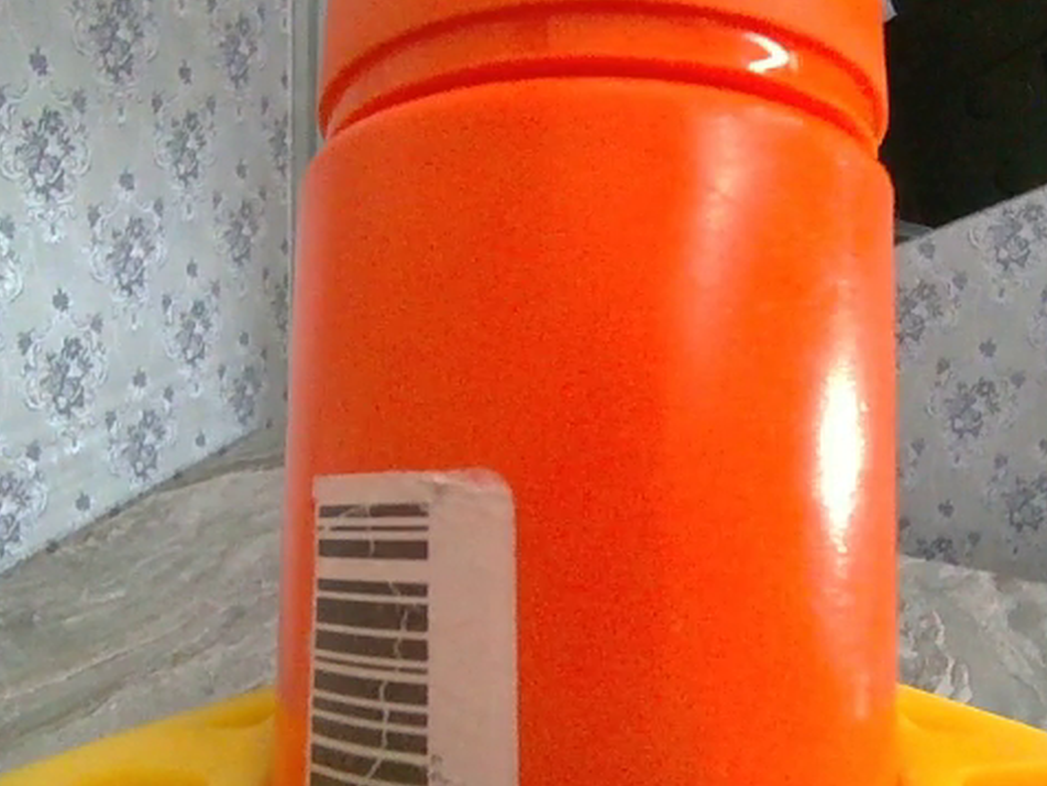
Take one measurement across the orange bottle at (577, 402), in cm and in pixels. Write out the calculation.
True size ≈ 4.5 cm
Edges: (291, 402), (891, 402)
Size in pixels = 891 - 291 = 600 px
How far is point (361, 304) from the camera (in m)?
0.06
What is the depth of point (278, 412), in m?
0.75
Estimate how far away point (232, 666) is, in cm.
43.3
